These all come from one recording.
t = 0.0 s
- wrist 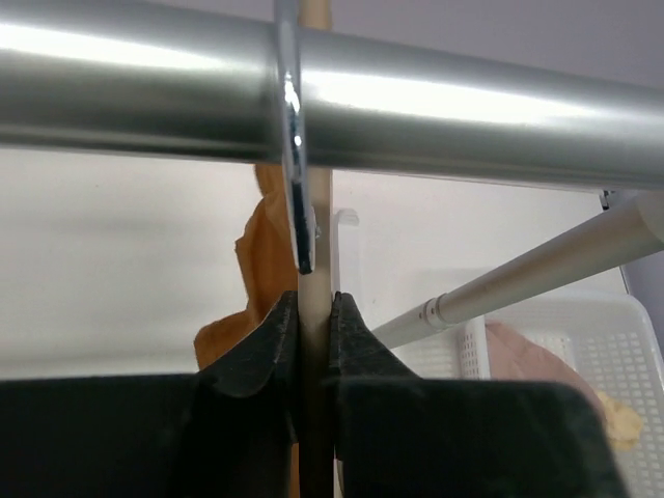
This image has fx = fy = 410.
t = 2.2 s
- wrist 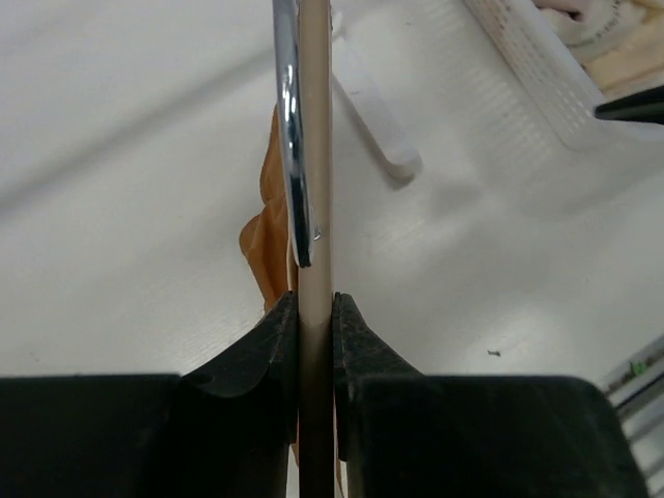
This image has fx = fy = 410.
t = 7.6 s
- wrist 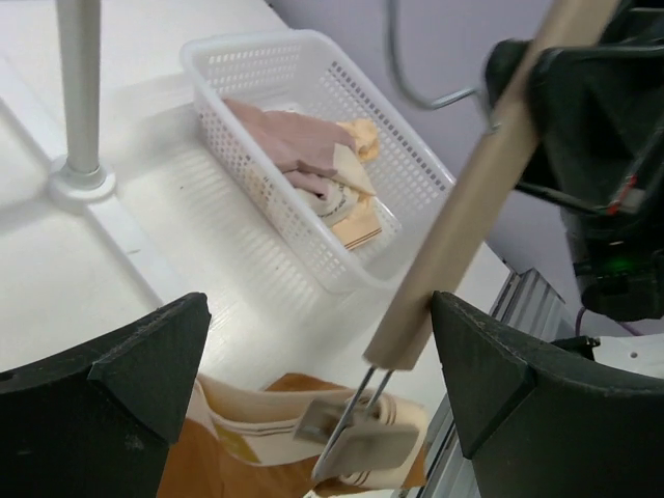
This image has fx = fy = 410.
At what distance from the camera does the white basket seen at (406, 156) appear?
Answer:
0.581 meters
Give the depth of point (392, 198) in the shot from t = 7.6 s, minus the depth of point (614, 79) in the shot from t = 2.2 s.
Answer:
0.220 meters
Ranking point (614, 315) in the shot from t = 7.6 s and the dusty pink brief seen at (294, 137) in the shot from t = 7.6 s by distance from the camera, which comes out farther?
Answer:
the dusty pink brief seen at (294, 137) in the shot from t = 7.6 s
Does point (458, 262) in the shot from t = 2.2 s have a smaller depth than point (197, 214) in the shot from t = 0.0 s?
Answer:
yes
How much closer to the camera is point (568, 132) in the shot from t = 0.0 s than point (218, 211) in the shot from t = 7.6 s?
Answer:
0.380 meters
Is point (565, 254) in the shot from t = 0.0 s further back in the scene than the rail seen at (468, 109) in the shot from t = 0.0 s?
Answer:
yes
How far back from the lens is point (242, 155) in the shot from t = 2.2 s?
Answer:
0.404 meters
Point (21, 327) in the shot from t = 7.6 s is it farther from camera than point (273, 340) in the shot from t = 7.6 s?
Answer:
no
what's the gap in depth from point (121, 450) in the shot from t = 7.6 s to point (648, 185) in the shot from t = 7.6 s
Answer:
0.093 meters
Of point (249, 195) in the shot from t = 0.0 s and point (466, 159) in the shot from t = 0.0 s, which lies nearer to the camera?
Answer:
point (466, 159) in the shot from t = 0.0 s
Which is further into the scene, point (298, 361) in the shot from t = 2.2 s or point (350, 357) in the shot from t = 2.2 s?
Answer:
point (298, 361) in the shot from t = 2.2 s
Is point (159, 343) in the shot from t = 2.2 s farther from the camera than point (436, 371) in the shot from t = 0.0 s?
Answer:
no
